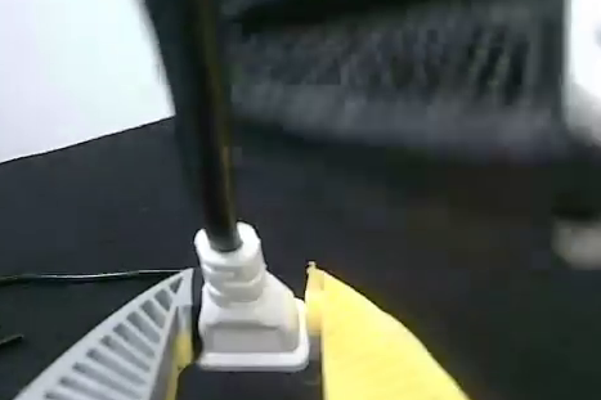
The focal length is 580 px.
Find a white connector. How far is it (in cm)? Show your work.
Location: (252, 317)
Edges: (202, 300), (293, 296)
Size in the image = sqrt((293 - 202)**2 + (300 - 296)**2) = 91 px
Physical size ~ 1.9 cm
Depth = focal length * physical size / size in the image = 580 * 1.9 / 91 = 12.1 cm
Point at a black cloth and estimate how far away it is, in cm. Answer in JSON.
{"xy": [561, 351], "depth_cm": 30.7}
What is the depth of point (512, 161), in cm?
6.6
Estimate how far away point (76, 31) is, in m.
0.877
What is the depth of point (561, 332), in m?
0.322
